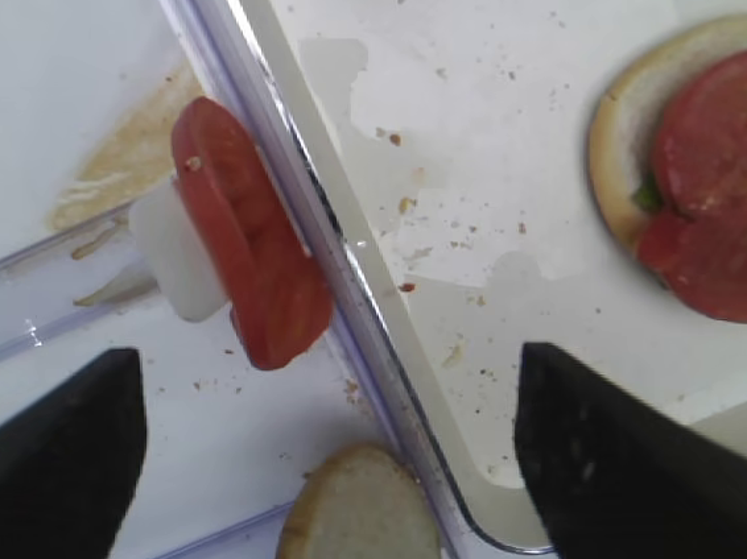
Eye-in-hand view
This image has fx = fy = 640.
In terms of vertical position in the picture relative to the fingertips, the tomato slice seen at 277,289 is further up.
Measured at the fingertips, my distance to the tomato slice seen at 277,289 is 7.7 centimeters.
